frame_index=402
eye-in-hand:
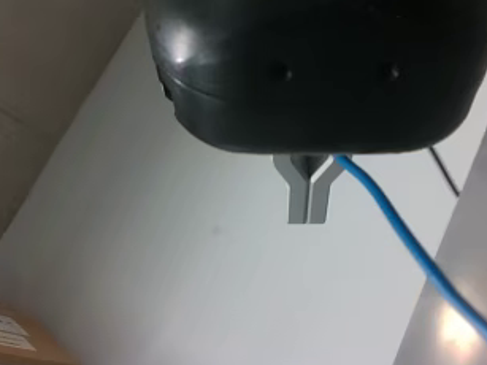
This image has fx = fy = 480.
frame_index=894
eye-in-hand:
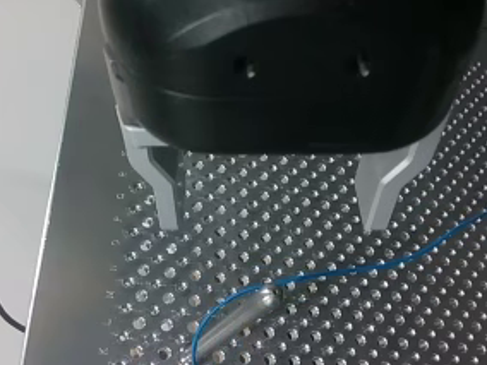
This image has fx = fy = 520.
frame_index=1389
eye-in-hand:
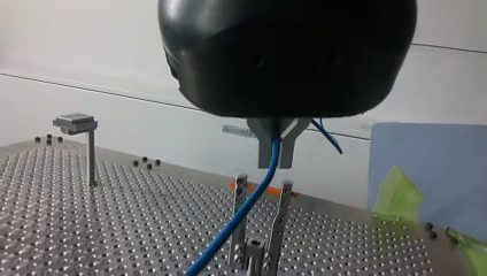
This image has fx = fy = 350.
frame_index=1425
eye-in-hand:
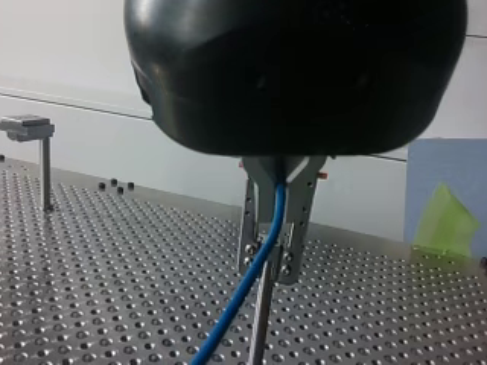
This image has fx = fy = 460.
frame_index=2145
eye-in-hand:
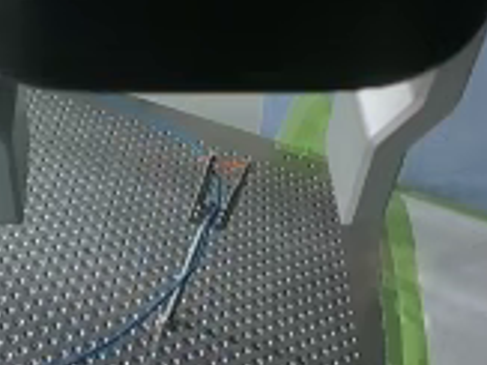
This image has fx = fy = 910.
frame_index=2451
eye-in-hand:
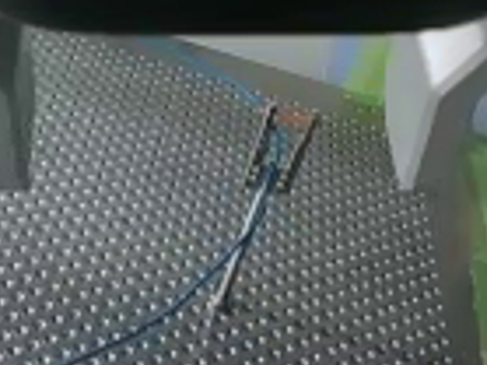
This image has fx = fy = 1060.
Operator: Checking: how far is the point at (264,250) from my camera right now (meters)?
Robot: 0.84 m
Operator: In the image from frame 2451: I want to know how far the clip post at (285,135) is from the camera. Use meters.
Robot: 0.72 m
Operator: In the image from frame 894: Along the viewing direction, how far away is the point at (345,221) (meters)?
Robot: 0.48 m
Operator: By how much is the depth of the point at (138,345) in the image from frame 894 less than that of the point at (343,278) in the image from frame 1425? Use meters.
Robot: 0.11 m
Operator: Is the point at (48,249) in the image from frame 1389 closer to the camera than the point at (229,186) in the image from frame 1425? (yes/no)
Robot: yes
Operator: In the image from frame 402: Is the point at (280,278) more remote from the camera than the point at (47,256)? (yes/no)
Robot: no
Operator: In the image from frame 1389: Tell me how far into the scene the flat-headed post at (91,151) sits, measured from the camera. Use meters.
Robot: 0.55 m
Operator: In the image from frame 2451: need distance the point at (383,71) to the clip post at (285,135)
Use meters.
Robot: 0.42 m
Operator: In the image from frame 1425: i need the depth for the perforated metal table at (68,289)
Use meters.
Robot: 0.40 m
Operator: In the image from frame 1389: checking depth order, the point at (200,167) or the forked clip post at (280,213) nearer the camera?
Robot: the forked clip post at (280,213)
